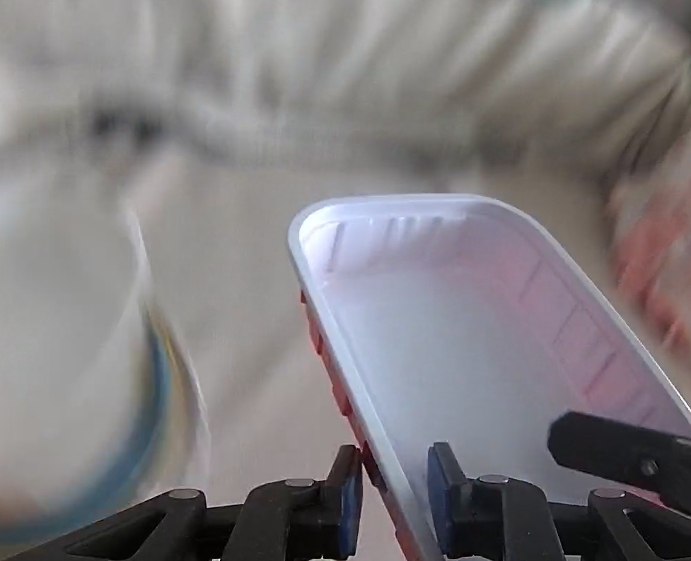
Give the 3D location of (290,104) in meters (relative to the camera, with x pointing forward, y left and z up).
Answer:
(0.562, 0.063, 0.195)

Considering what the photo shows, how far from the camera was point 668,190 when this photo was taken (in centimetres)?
60.9

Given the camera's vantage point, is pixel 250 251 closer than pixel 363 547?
No

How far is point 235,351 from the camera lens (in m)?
0.328

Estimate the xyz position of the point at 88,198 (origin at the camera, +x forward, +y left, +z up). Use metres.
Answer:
(0.386, 0.205, 0.068)

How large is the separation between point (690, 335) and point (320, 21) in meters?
0.511

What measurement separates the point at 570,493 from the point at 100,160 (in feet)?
1.409

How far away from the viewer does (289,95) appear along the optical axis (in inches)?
21.78

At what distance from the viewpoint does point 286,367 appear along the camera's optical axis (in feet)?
1.082

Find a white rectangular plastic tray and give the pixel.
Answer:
[481, 345]

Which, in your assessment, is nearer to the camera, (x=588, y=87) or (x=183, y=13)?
(x=183, y=13)

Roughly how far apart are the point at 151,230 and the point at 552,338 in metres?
0.299

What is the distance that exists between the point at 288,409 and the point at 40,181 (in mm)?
284

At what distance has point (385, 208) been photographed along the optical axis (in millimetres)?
199

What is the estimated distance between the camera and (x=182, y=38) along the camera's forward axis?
46.5 cm

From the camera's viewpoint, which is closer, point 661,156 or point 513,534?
point 513,534

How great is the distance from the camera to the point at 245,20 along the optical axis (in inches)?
18.58

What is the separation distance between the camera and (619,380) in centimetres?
17.3
